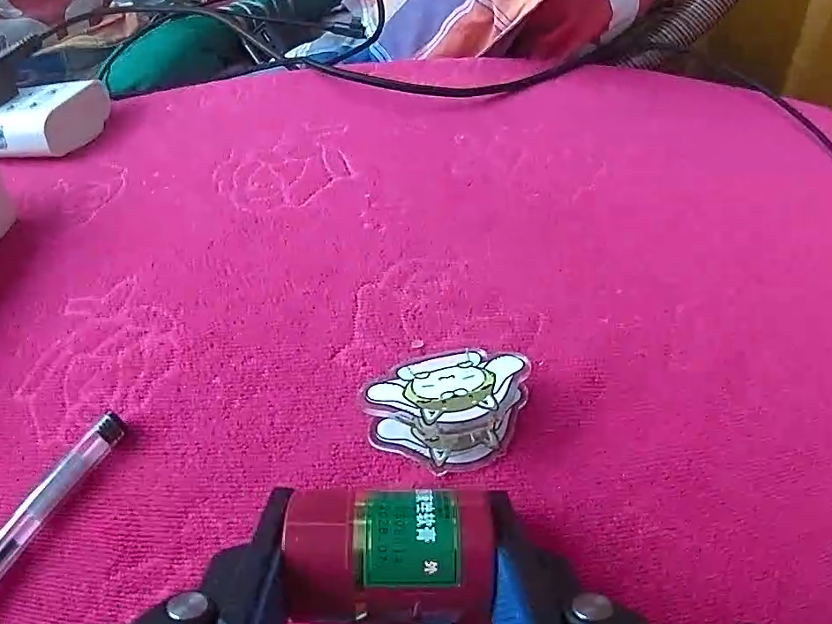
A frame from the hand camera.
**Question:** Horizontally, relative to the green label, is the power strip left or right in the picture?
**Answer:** Left.

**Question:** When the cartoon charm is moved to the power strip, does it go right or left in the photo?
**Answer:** Left.

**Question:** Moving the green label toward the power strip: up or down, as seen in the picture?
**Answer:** Up.

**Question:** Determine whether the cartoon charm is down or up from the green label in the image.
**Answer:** Up.

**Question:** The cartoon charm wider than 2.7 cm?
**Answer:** Yes.

